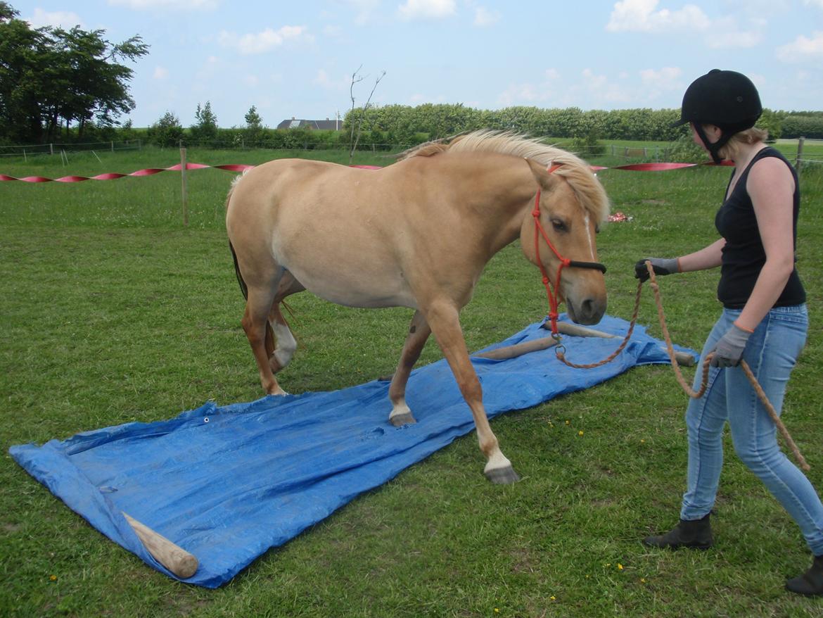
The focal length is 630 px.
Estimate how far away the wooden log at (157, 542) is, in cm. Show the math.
Opposite edges: (124, 516), (198, 564)
True size ~ 39.5 cm
Apparent size = sqrt((198 - 124)**2 + (564 - 516)**2) = 88 px
Depth = focal length * true size / apparent size = 630 * 39.5 / 88 = 282.8 cm
